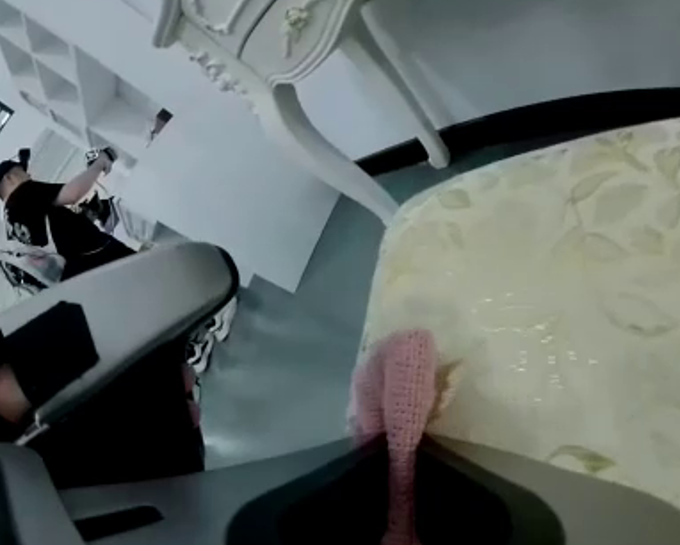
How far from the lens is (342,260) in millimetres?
1018

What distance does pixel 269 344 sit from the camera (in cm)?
116.2

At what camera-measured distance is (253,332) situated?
1.332 metres

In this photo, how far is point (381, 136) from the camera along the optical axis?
3.100ft

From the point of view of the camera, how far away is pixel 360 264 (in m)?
0.930

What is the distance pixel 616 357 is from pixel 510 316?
42 millimetres

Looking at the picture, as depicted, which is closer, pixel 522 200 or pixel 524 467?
pixel 524 467

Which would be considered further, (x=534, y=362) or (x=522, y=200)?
(x=522, y=200)

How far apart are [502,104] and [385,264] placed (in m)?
0.766

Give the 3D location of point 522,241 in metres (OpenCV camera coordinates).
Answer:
(0.078, -0.016, 0.098)

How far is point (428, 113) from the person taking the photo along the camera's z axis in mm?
762

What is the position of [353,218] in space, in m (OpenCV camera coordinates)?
(0.051, -0.222, 1.105)

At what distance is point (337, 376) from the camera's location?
776 mm

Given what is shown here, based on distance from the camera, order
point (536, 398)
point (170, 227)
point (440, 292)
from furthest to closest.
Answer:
1. point (170, 227)
2. point (440, 292)
3. point (536, 398)

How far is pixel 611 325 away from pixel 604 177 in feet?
0.232

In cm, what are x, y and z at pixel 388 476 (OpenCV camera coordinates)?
(1.6, 8.0, 8.7)

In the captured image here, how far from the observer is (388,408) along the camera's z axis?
97 millimetres

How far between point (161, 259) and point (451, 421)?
11.6 centimetres

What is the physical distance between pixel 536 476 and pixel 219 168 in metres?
1.161

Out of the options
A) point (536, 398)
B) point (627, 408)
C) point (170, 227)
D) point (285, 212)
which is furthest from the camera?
point (285, 212)

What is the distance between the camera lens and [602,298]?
0.209 feet

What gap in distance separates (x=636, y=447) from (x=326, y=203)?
50.53 inches

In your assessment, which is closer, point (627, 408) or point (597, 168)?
point (627, 408)
